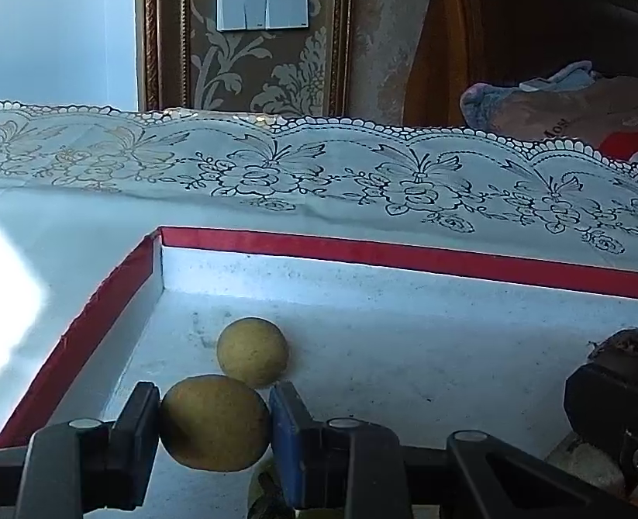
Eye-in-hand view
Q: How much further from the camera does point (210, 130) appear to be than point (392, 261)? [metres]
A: 0.237
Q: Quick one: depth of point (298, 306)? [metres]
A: 0.279
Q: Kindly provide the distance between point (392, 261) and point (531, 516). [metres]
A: 0.208
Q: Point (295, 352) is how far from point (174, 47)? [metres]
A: 0.640
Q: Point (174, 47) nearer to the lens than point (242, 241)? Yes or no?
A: no
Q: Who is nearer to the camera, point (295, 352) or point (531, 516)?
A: point (531, 516)
